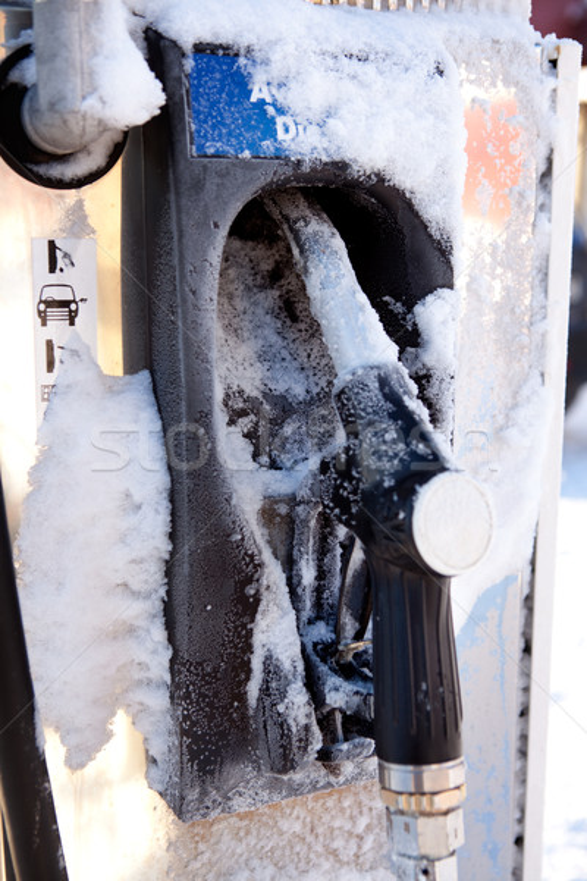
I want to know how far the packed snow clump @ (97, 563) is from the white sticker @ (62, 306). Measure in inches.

The distance is about 5.7 in.

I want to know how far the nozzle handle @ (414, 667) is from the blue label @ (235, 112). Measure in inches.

The distance is about 12.2 in.

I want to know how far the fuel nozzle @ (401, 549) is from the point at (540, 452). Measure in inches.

The distance is about 12.3 in.

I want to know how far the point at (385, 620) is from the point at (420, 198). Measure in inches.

The distance is about 10.1 in.

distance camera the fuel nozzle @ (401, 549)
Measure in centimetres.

72.9 cm from the camera.

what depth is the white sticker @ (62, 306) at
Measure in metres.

Its depth is about 0.795 m.

